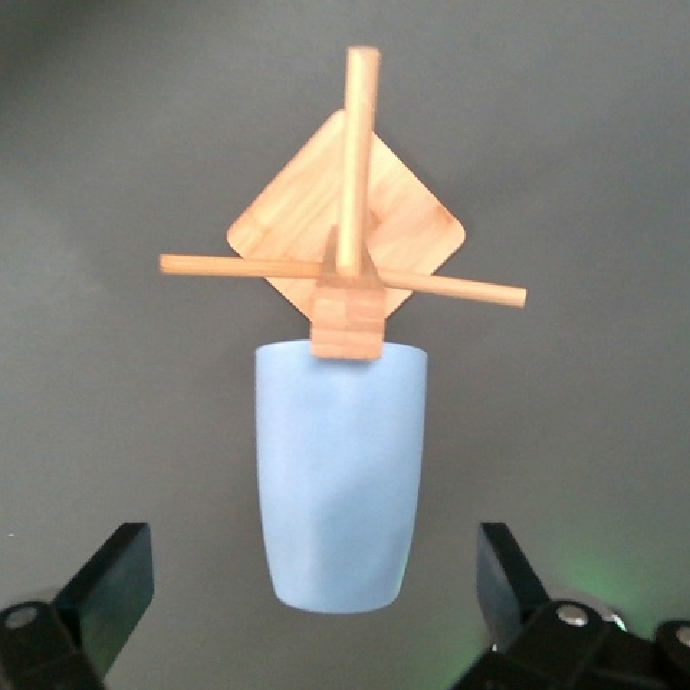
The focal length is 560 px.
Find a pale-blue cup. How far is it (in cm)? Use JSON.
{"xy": [341, 423], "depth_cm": 21.3}
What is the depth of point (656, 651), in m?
0.100
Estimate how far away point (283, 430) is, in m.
0.222
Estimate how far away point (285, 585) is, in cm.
23.4
